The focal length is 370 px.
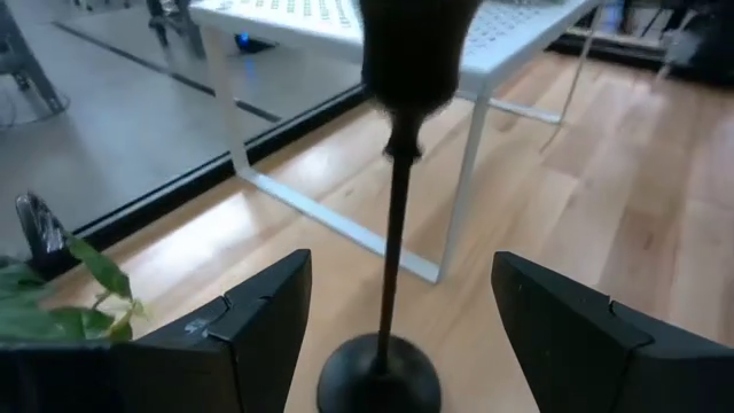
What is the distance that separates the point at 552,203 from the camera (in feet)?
1.15

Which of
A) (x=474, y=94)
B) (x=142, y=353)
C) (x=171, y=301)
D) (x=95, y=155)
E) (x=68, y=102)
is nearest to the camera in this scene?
(x=142, y=353)

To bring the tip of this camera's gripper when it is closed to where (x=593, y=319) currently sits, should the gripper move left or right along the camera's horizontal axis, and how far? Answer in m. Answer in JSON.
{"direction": "right", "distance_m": 0.030}

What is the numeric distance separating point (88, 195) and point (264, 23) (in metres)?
1.85

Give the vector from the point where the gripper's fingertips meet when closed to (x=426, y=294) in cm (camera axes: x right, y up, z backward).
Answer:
(3.0, -4.2, -16.0)

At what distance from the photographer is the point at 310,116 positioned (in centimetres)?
44.6

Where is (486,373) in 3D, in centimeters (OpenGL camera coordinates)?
(7.1, -10.0, -22.6)

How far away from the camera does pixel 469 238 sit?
314 mm

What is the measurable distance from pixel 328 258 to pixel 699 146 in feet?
1.52

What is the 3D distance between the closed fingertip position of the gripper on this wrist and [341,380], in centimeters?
12.9

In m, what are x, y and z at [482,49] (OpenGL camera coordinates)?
(0.062, 0.088, -0.203)

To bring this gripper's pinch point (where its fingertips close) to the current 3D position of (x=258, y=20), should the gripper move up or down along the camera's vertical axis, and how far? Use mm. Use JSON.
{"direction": "up", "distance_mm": 143}

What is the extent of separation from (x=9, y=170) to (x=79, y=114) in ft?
1.93

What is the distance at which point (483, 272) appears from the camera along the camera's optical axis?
0.936 feet

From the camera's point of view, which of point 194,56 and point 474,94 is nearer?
point 474,94

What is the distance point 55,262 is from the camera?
272 mm

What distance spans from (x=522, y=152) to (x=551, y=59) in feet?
1.12

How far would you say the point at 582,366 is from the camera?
0.07 metres

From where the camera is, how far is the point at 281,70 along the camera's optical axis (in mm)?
2735

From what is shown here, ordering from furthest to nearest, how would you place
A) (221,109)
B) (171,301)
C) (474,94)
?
1. (221,109)
2. (171,301)
3. (474,94)

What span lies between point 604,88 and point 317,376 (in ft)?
1.94

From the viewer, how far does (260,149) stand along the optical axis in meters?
0.40

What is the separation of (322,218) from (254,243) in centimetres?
6.2

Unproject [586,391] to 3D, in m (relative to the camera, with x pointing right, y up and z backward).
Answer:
(0.040, -0.034, -0.068)

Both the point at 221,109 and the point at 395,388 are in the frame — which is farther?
the point at 221,109

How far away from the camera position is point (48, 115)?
2.20 meters

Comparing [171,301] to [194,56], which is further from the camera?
[194,56]
